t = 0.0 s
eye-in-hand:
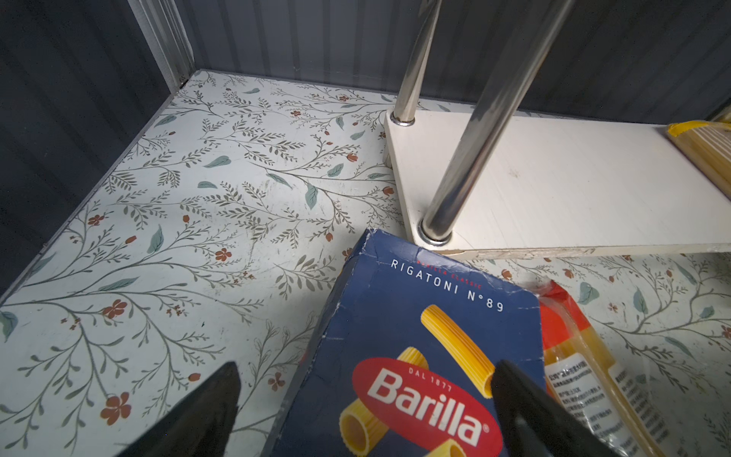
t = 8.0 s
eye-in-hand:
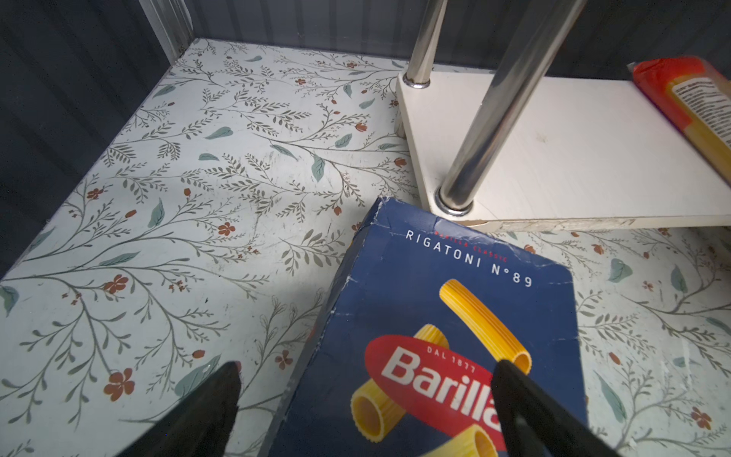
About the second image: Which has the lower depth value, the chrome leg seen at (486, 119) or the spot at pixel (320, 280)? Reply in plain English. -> Looks like the chrome leg seen at (486, 119).
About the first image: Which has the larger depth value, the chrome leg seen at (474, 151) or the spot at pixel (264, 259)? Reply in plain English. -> The spot at pixel (264, 259) is farther.
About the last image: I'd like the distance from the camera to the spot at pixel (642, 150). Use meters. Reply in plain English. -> The spot at pixel (642, 150) sits about 0.256 meters away.
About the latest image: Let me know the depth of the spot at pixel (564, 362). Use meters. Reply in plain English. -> I'd say 0.144 meters.
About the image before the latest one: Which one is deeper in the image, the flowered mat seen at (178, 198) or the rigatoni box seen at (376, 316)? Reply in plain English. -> The flowered mat.
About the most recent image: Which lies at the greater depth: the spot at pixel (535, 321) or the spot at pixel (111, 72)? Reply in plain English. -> It's the spot at pixel (111, 72).
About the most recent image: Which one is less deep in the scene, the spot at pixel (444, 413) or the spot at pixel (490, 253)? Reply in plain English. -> The spot at pixel (444, 413) is nearer.
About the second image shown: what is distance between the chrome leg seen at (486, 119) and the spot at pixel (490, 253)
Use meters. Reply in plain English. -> About 0.084 meters.
